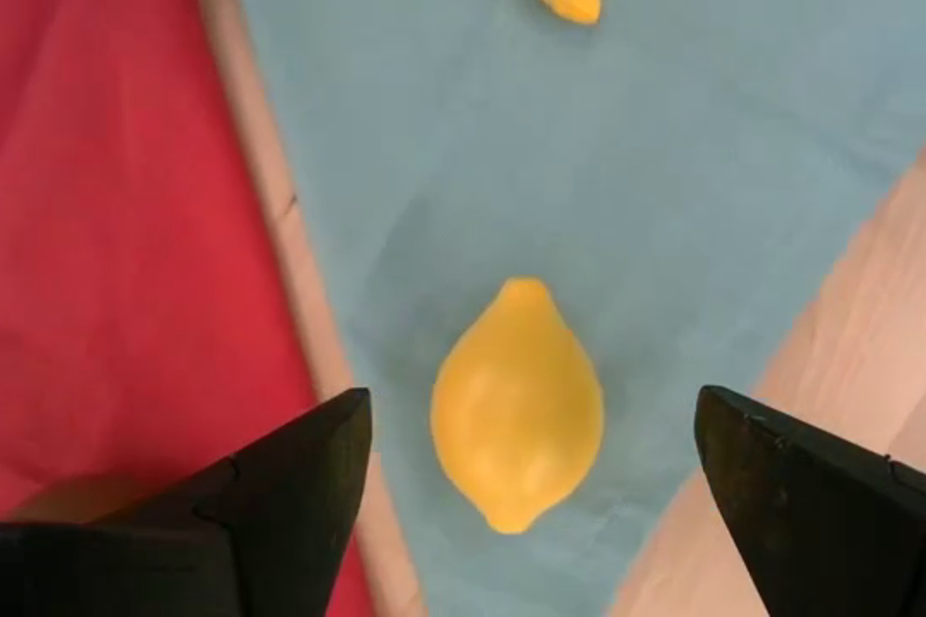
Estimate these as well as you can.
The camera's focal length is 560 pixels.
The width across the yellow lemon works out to 4.5 cm.
